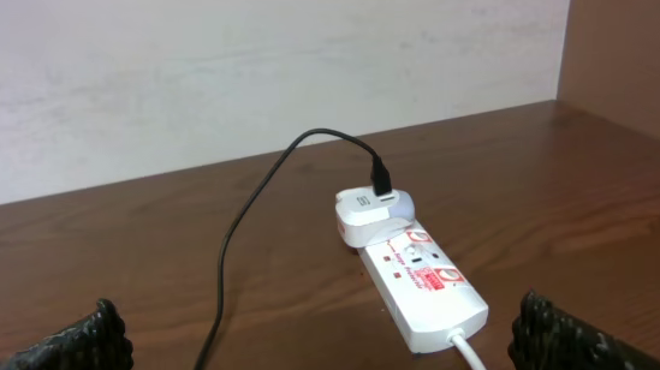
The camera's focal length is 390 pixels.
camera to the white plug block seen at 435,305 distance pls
28.1 centimeters

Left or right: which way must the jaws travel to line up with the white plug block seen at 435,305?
right

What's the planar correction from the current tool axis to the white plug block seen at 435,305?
8.7 centimeters right, 11.4 centimeters down

